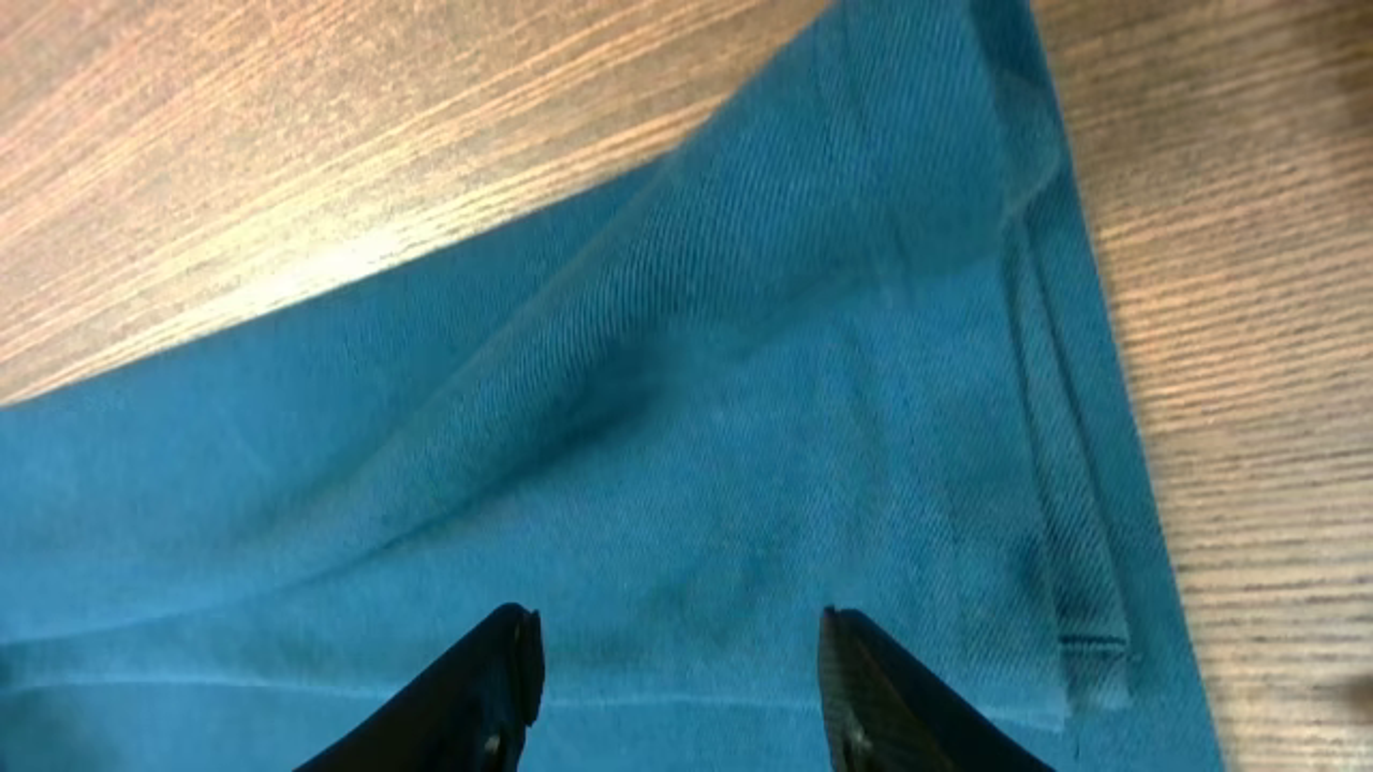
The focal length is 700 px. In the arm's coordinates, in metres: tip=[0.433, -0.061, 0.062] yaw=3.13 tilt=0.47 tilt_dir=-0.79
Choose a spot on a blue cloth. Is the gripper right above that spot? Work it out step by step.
Blue cloth: at (726, 404)
Spot straight below the gripper: (787, 503)
Gap right in the image ≈ -0.015 m
Gap up in the image ≈ 0.023 m
Image right, in the arm's axes = (cos(yaw), sin(yaw)) = (cos(3.13), sin(3.13)) = (-1.000, 0.012)
Image up, in the arm's axes = (-sin(yaw), cos(yaw)) = (-0.012, -1.000)
Move = gap right × image right + gap up × image up = -0.015 × (-1.000, 0.012) + 0.023 × (-0.012, -1.000) = (0.015, -0.023) m
New position = tip + move = (0.433, -0.061) + (0.015, -0.023) = (0.448, -0.084) m
Length of the move = √(0.015² + (-0.023)²) = 0.027 m
Lined up (within 0.02 m)? 0.027 ≥ 0.02, so no
